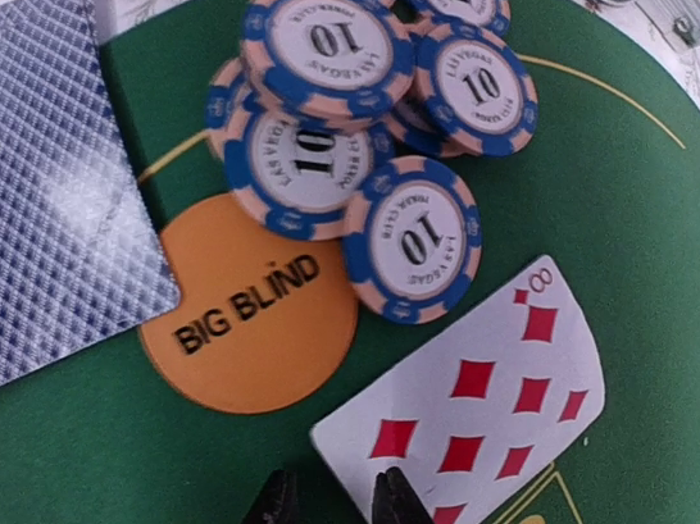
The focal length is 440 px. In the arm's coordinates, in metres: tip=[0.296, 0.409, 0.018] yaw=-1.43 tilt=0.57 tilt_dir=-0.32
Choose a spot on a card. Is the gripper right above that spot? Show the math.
Card: at (473, 413)
Going straight down, the gripper lands at: (330, 480)
Error right in the image ~ 0.039 m
Error up in the image ~ 0.013 m
Image right, in the arm's axes = (cos(yaw), sin(yaw)) = (cos(-1.43), sin(-1.43)) = (0.140, -0.990)
Image up, in the arm's axes = (-sin(yaw), cos(yaw)) = (0.990, 0.140)
Move = error right * image right + error up * image up = 0.039 * (0.140, -0.990) + 0.013 * (0.990, 0.140) = (0.018, -0.037) m
Target = tip + move = (0.296, 0.409) + (0.018, -0.037) = (0.314, 0.372) m
Distance to move = sqrt(0.018**2 + (-0.037)**2) = 0.041 m
Lined up (within 0.02 m)? 0.041 >= 0.02, so no
